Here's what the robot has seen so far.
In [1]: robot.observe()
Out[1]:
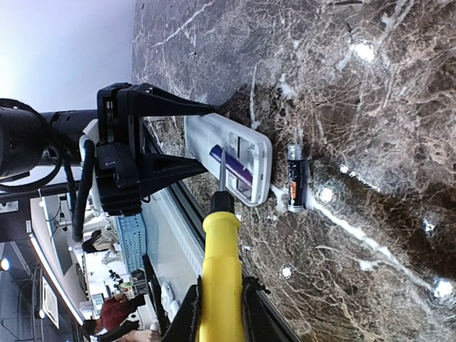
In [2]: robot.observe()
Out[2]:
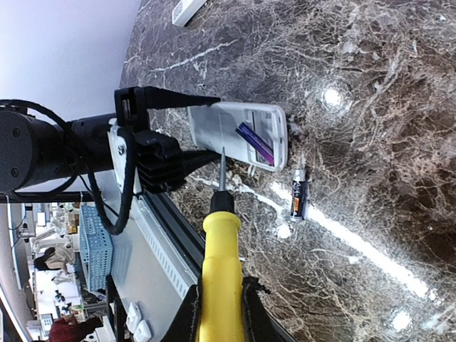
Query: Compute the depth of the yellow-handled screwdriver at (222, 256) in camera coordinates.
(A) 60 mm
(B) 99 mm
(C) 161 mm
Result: (B) 99 mm
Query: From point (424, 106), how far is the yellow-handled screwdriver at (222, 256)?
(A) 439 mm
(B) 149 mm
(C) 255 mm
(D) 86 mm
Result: (B) 149 mm
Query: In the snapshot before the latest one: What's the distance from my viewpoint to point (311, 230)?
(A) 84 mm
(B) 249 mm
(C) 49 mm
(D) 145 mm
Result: (D) 145 mm
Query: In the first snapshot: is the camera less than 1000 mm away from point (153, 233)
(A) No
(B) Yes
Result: (B) Yes
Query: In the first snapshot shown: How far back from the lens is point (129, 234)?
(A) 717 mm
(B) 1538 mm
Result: (A) 717 mm
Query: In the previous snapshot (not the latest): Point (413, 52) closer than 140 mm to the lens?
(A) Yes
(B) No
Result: (A) Yes
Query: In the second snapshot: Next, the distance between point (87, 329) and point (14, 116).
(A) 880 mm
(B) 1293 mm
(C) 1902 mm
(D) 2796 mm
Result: (D) 2796 mm
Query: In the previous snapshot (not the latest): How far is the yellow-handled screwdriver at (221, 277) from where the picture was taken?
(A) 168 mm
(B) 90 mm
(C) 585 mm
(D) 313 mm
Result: (B) 90 mm
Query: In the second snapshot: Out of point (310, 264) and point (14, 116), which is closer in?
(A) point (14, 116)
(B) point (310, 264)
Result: (A) point (14, 116)
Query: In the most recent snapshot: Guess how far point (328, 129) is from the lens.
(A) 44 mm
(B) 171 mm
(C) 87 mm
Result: (B) 171 mm
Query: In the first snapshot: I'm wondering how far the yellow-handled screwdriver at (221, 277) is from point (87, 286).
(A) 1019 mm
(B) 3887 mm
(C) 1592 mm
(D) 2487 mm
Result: (B) 3887 mm
